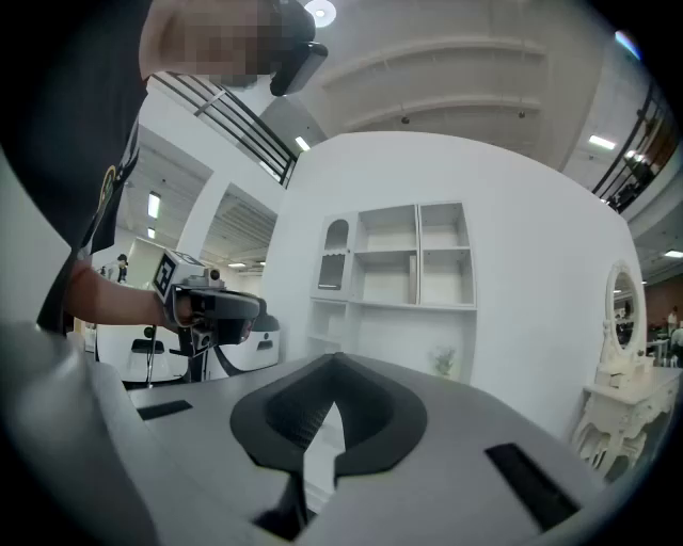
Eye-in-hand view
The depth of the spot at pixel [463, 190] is 3.4 feet.
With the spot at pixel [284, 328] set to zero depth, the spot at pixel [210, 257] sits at 10.0 feet.
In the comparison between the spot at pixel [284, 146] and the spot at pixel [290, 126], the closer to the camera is the spot at pixel [284, 146].
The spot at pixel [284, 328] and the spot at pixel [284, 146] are 9.0 feet apart.
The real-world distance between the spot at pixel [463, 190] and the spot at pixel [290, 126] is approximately 13.7 feet.
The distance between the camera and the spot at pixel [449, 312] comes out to 2.9 feet.
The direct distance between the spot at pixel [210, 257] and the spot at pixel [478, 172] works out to 21.3 feet.
